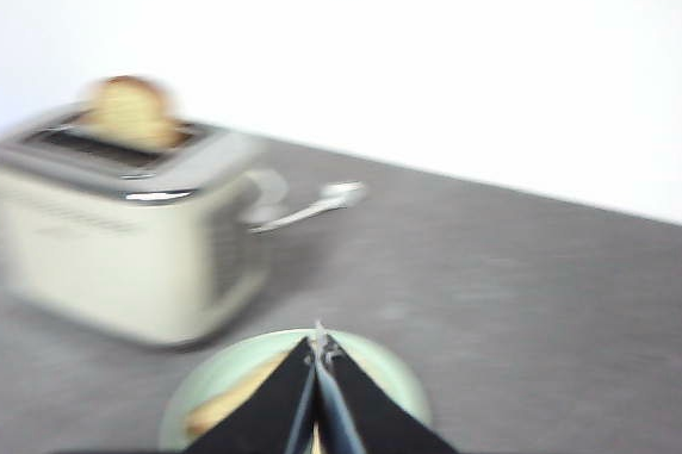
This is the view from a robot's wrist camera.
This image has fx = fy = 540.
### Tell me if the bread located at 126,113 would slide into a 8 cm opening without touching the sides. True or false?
True.

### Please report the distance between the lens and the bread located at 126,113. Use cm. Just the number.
48.8

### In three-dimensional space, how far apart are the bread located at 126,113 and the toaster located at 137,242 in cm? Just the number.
12.5

